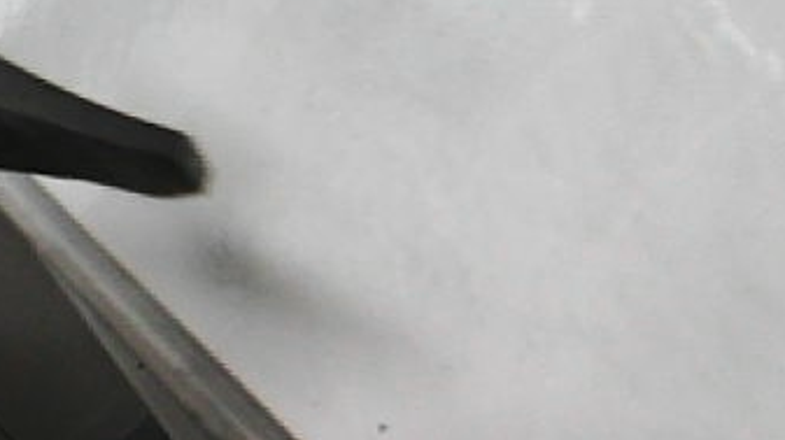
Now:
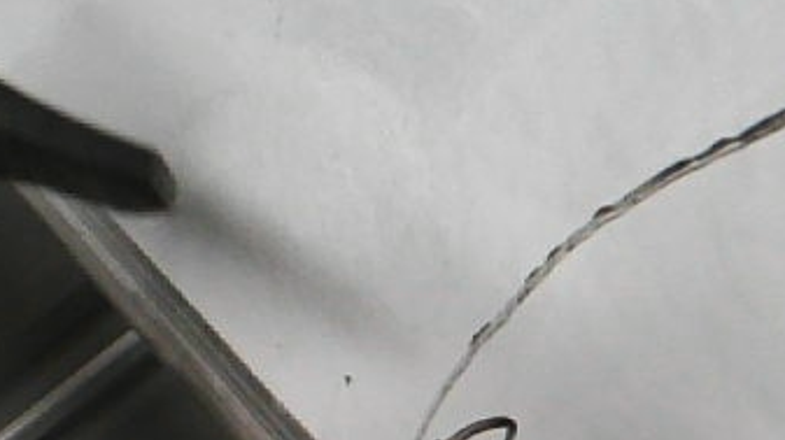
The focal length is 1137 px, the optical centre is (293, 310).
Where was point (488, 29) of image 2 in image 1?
[503, 73]
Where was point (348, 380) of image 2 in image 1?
[382, 429]
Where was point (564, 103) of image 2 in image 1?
[577, 132]
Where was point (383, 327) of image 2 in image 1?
[414, 371]
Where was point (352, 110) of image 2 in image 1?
[381, 165]
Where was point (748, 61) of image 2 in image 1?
[745, 70]
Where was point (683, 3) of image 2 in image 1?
[681, 25]
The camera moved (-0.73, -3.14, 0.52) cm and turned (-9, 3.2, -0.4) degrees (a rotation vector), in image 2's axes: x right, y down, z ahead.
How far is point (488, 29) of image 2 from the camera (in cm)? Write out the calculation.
Same point in image 1: (503, 73)
Lens distortion: small
Corrected for the turn = (503, 73) rotated by (9, -3.2, 0.4) degrees = (448, -117)
Shift in y = -117 - 29 = -146 px
Pixels from centre = -117 - 310 = -427 px
Depth = (focal length * move down - pixels from centre * move ahead) / shift = (1137 * (-3.14) - (-427) * 0.52) / (-146) = (-3570.18 - (-222.04)) / (-146) = -3348.14 / (-146) = 22.9 cm
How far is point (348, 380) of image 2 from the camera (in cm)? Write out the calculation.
Same point in image 1: (382, 429)
Lens distortion: small
Corrected for the turn = (382, 429) rotated by (9, -3.2, 0.4) degrees = (318, 250)
Shift in y = 250 - 380 = -130 px
Pixels from centre = 250 - 310 = -60 px
Depth = (focal length * move down - pixels from centre * move ahead) / shift = (1137 * (-3.14) - (-60) * 0.52) / (-130) = (-3570.18 - (-31.2)) / (-130) = -3538.98 / (-130) = 27.2 cm
